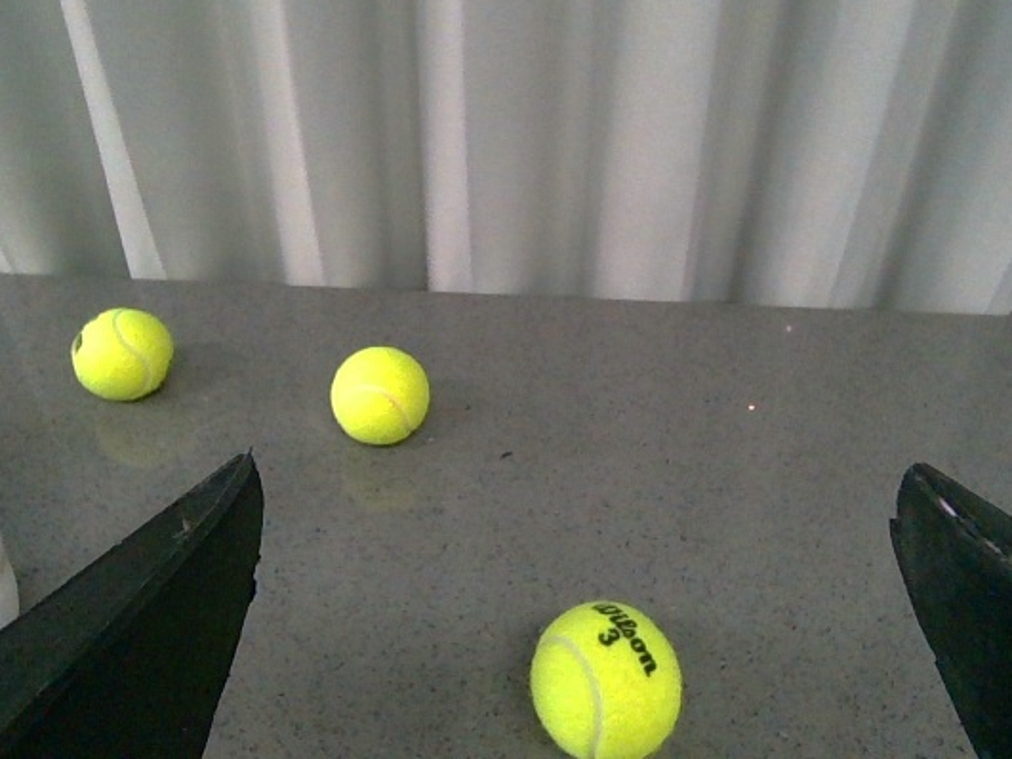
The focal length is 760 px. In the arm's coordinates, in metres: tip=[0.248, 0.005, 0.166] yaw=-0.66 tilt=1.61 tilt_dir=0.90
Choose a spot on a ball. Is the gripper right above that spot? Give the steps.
Ball: at (607, 672)
Spot straight below the gripper: below the image
Error right in the image ≈ 0.032 m
Error up in the image ≈ 0.133 m
Image right, in the arm's axes = (cos(yaw), sin(yaw)) = (cos(-0.66), sin(-0.66)) = (0.790, -0.613)
Image up, in the arm's axes = (-sin(yaw), cos(yaw)) = (0.613, 0.790)
Move = error right × image right + error up × image up = 0.032 × (0.790, -0.613) + 0.133 × (0.613, 0.790) = (0.107, 0.085) m
Goal = tip + move = (0.248, 0.005) + (0.107, 0.085) = (0.355, 0.090) m
Distance to move = √(0.107² + 0.085²) = 0.137 m
Lined up (within 0.02 m)? 0.137 ≥ 0.02, so no
